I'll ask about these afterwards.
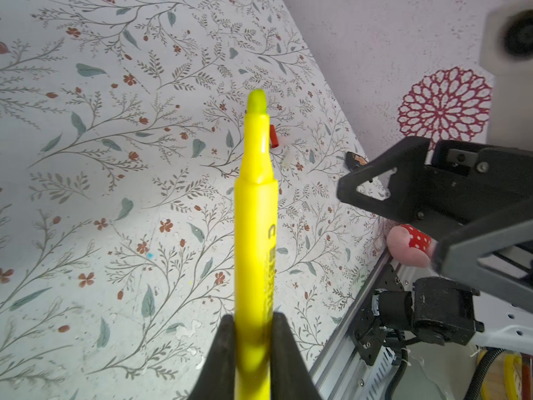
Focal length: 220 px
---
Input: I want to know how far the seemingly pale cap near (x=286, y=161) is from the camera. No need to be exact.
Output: 0.43 m
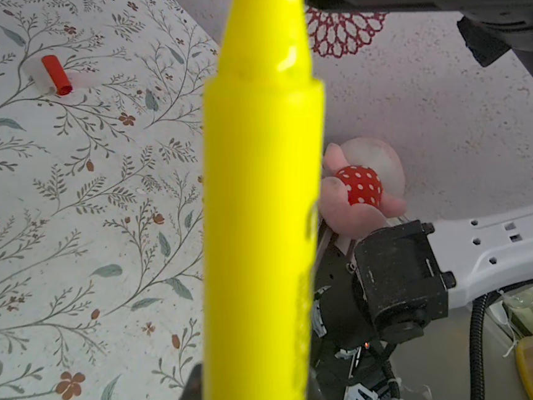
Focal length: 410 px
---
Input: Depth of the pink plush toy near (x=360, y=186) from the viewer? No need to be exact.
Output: 0.56 m
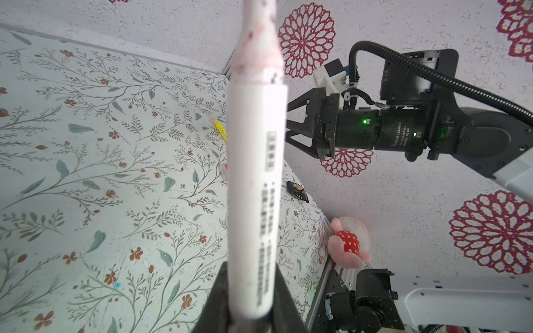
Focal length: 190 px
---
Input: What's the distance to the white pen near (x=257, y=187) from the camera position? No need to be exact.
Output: 0.05 m
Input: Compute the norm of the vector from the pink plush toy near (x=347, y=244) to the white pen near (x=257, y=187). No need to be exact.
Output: 0.58 m
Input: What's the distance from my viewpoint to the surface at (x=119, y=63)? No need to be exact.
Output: 0.44 m
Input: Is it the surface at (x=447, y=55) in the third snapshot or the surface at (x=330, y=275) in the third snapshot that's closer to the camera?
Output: the surface at (x=447, y=55) in the third snapshot
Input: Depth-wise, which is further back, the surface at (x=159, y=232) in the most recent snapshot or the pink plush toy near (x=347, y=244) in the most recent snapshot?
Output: the pink plush toy near (x=347, y=244) in the most recent snapshot
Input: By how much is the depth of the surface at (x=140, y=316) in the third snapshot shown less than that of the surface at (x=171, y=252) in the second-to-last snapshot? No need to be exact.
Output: 0.17 m
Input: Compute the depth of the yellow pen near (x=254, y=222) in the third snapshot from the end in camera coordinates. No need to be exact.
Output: 0.07 m
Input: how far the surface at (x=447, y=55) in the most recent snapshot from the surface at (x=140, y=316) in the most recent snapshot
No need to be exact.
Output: 0.47 m
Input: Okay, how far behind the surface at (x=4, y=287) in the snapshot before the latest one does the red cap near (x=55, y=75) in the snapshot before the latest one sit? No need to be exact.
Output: 0.10 m
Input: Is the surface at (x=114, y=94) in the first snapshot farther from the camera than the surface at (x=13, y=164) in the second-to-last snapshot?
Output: no
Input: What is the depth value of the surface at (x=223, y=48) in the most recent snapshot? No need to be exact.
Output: 0.71 m
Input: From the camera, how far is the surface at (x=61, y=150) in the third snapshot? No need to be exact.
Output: 0.27 m
